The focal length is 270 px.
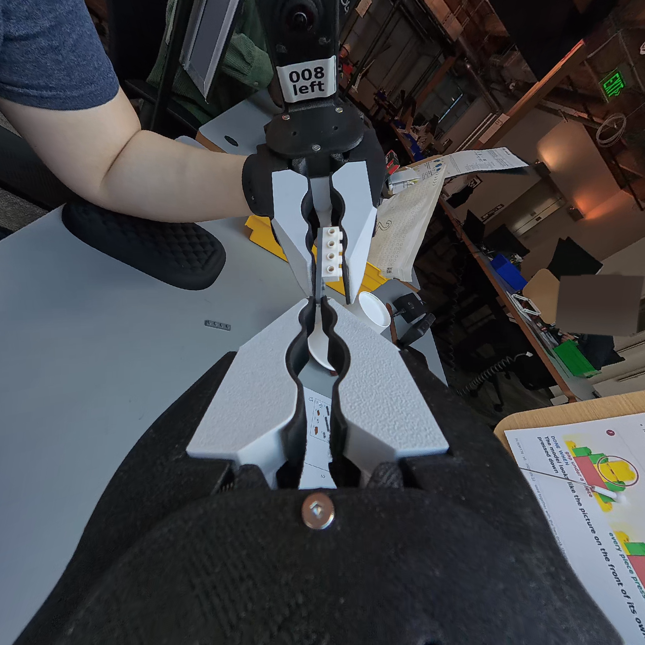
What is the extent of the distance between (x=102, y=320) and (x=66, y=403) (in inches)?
3.54

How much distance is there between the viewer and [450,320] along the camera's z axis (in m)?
2.56

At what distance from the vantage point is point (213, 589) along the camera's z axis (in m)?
0.04

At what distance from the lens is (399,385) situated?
0.08 meters

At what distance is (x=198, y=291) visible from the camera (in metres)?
0.38

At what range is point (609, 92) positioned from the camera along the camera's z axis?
12.774 feet

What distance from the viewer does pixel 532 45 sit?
3.63 m

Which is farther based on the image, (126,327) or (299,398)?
(126,327)

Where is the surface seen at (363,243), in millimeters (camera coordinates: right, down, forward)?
(26, -49, 168)

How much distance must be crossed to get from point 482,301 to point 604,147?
526.7 centimetres

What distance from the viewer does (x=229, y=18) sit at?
47.9cm

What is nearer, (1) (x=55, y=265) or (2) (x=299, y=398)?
(2) (x=299, y=398)

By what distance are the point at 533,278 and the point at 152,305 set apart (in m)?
2.32

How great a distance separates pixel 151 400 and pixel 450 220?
2.85 m

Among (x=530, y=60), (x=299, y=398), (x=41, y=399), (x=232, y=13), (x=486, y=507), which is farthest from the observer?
(x=530, y=60)

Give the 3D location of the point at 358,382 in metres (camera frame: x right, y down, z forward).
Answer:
(0.011, 0.018, 0.083)

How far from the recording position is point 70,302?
0.28 m

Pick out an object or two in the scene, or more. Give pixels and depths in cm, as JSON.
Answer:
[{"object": "paper cup", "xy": [375, 310], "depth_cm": 38.4}, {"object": "brick", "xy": [331, 253], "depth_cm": 15.9}, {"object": "thin plate", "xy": [320, 279], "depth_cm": 15.8}, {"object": "spare grey plate", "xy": [217, 325], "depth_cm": 36.2}, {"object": "table", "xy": [104, 349], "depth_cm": 27.2}]
